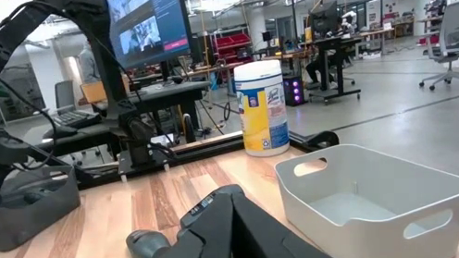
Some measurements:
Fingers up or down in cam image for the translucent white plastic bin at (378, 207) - Down.
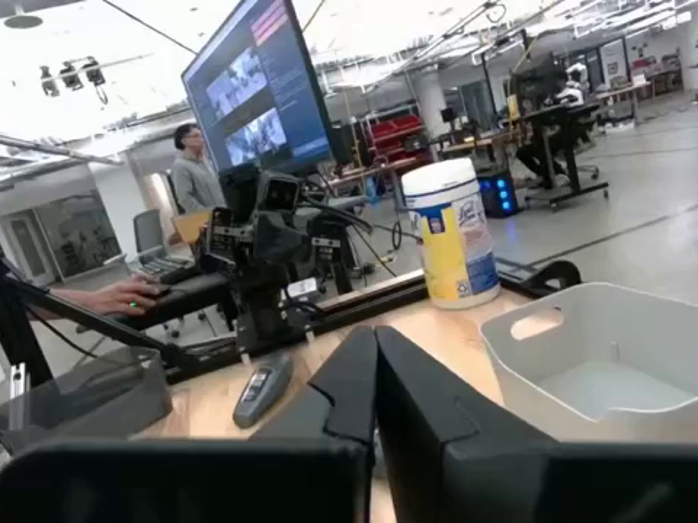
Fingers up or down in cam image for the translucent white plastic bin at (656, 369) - Down.
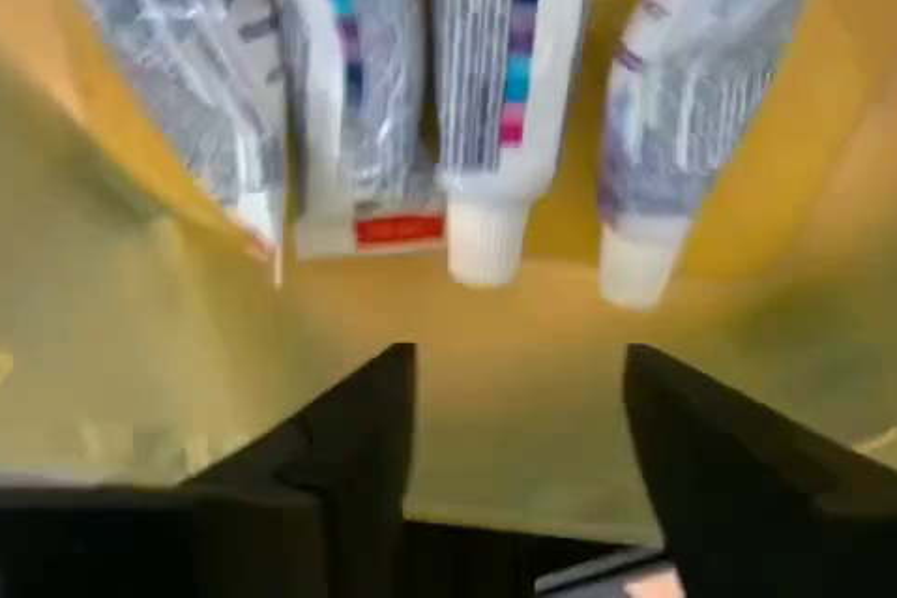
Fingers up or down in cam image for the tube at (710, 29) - Up.
